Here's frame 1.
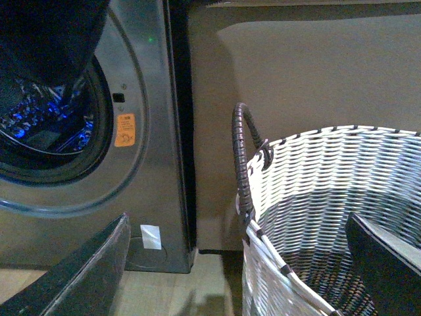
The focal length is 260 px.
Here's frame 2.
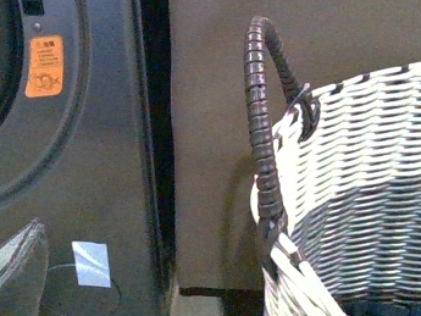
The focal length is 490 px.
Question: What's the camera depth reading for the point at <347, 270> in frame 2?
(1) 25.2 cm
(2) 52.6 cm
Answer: (2) 52.6 cm

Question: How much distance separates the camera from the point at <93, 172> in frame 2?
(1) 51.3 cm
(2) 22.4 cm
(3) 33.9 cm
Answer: (1) 51.3 cm

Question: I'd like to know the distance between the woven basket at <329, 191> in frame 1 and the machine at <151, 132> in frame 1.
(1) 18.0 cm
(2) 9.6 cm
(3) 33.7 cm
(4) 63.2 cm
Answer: (3) 33.7 cm

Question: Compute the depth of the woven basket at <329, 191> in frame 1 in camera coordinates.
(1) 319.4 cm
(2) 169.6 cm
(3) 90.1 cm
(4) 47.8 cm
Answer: (4) 47.8 cm

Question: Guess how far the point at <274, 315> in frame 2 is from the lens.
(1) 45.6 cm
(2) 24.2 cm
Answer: (2) 24.2 cm

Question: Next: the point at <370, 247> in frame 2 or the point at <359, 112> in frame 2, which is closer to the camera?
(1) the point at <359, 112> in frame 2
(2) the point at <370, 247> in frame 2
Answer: (1) the point at <359, 112> in frame 2

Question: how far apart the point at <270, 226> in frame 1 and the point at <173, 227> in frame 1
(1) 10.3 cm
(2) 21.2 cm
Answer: (2) 21.2 cm

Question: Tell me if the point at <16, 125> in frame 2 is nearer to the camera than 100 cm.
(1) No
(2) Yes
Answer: (2) Yes

